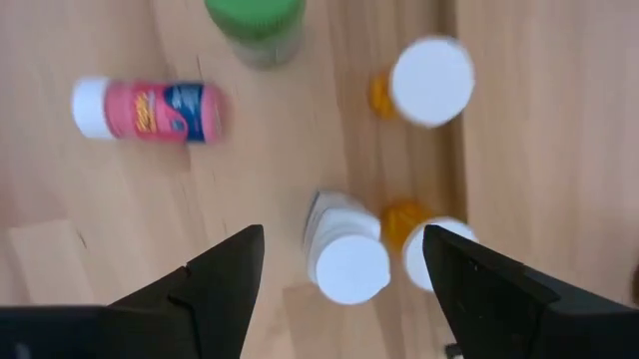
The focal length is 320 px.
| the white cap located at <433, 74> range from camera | 17 cm |
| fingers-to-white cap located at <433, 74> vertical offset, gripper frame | 5 cm up |
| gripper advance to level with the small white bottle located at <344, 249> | 4 cm |
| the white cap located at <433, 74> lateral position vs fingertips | 5 cm right |
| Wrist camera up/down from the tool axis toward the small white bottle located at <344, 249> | Down |
